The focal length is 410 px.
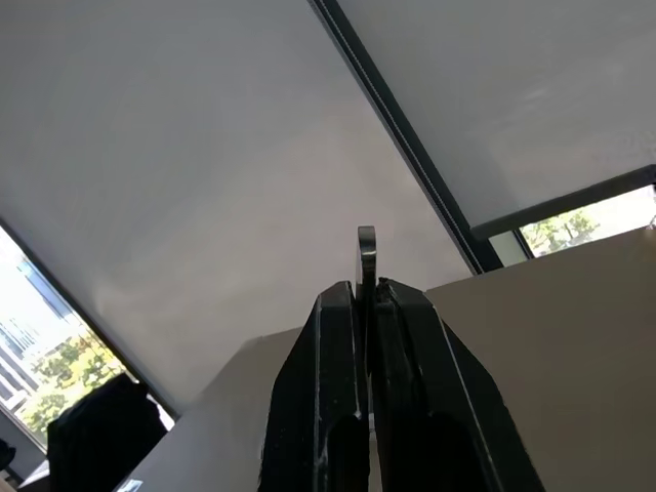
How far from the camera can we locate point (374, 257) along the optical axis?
81mm

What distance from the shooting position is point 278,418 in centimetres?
6.1

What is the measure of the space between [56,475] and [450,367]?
1.32 m

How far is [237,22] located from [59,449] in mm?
1109

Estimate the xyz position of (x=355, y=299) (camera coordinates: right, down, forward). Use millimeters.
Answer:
(6, 11, 84)

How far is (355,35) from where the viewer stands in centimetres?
71.3

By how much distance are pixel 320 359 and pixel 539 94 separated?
693 millimetres

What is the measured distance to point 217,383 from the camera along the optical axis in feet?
2.83

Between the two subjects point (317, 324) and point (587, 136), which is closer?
point (317, 324)

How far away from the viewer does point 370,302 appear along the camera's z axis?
8.2 centimetres

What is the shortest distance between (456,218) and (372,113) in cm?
25.8

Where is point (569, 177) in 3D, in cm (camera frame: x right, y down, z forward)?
(41.1, -11.1, 68.3)

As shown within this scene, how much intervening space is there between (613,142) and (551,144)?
8.3cm

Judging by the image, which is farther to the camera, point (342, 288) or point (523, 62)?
point (523, 62)

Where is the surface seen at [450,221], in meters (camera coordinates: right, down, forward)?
(0.246, -0.044, 0.797)

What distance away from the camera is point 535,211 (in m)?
0.74

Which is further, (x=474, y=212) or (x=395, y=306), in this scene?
(x=474, y=212)

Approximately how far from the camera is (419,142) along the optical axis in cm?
74.4

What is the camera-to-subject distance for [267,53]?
78.4cm

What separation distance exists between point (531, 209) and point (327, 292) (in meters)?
0.76

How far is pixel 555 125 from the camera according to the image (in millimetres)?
647
